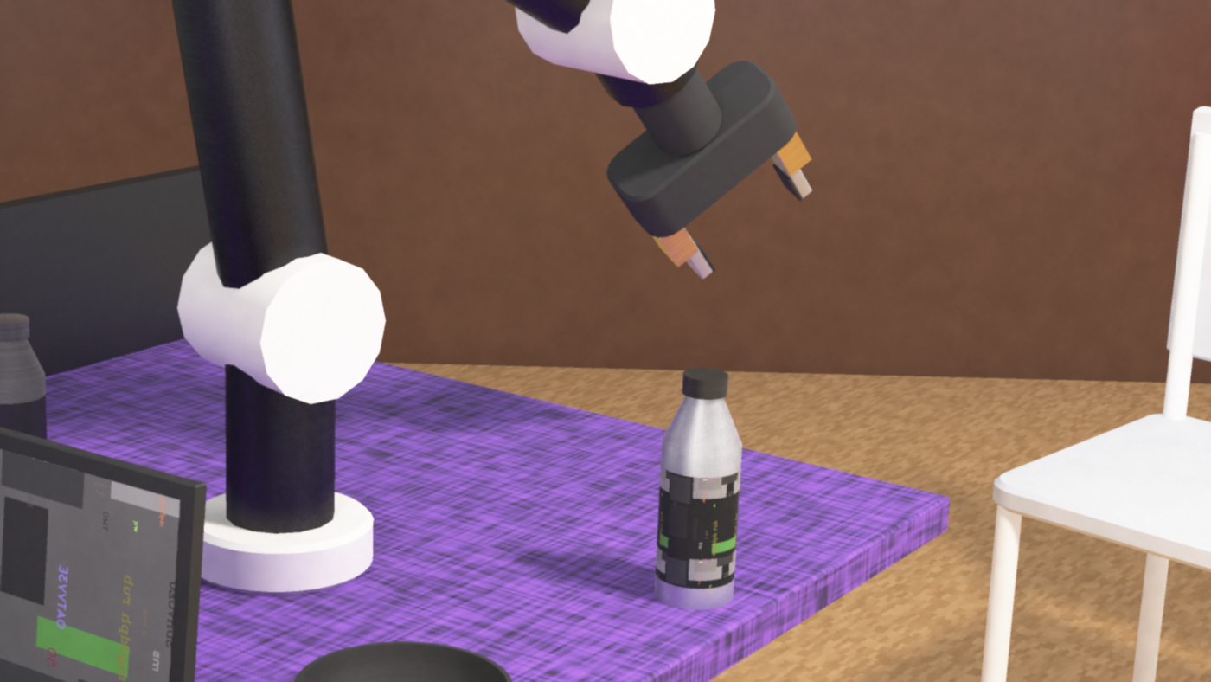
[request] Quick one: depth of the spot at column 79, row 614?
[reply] Around 1.08 m
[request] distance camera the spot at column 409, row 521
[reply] Around 1.58 m
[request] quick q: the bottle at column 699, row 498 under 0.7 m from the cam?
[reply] Nope
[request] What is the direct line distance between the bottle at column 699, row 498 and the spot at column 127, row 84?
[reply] Around 3.10 m
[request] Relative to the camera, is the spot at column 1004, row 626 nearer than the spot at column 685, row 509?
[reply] Nope
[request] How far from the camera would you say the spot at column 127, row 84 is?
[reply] Around 4.28 m
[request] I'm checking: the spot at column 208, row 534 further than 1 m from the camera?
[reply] Yep
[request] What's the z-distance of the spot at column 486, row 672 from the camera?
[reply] Around 1.25 m
